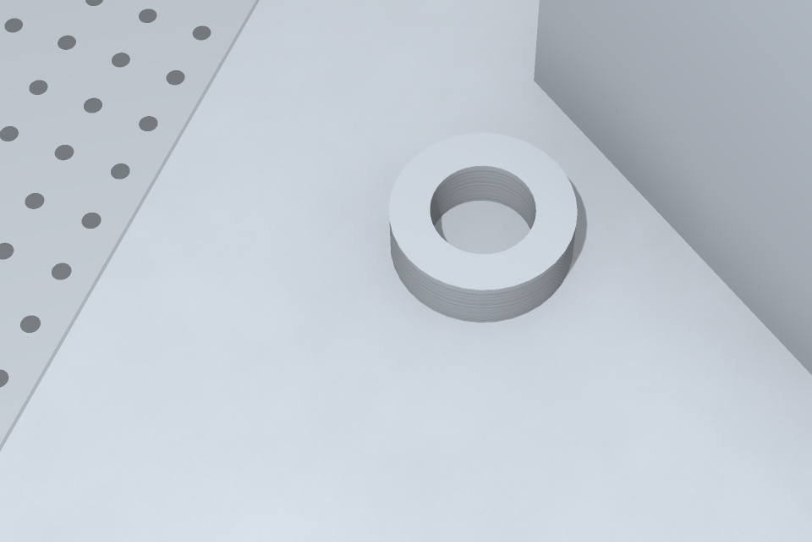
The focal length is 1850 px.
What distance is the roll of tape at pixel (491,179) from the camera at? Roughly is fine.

I'd estimate 57 centimetres.

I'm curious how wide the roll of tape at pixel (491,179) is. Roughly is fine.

I'd put it at 6 centimetres.

